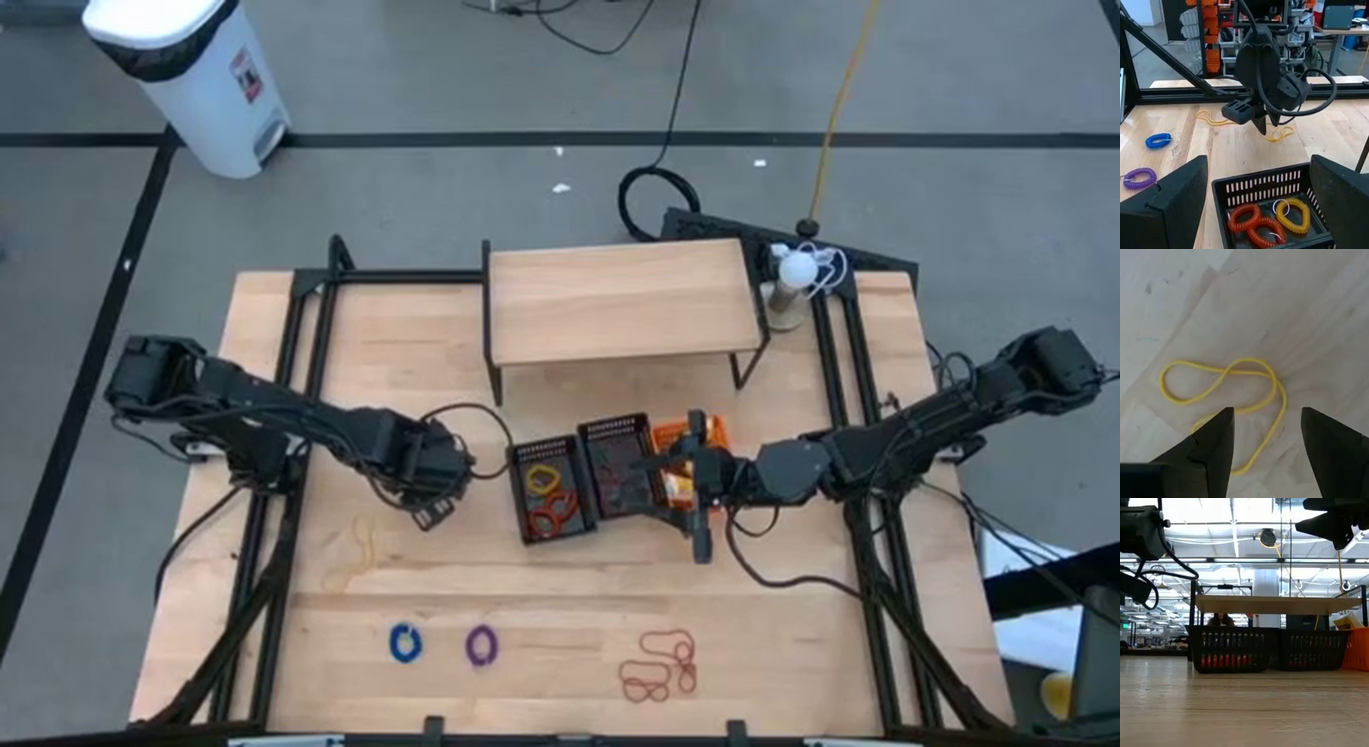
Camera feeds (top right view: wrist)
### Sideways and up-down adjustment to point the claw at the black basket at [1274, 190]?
Jog 4.5 cm to the right and 15.5 cm down.

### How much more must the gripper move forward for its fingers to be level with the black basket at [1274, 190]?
Around 18.7 cm forward.

